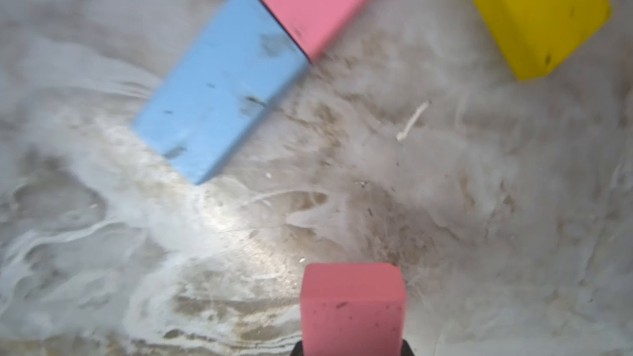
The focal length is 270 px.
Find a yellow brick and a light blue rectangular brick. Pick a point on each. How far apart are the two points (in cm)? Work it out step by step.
Yellow brick: pixel (544, 8), depth ≈ 9.2 cm
Light blue rectangular brick: pixel (243, 62), depth ≈ 9.1 cm
Difference in the image plane ≈ 10.5 cm
Depth difference = 9.2 - 9.1 = 0.1 cm
Distance = sqrt(difference in the image plane^2 + depth difference^2) = sqrt(10.5^2 + 0.1^2) = 10.5 cm
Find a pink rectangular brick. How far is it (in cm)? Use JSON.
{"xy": [314, 0], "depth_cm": 8.7}
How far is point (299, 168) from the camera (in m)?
0.12
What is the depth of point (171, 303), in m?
0.13
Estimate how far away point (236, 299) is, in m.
0.13
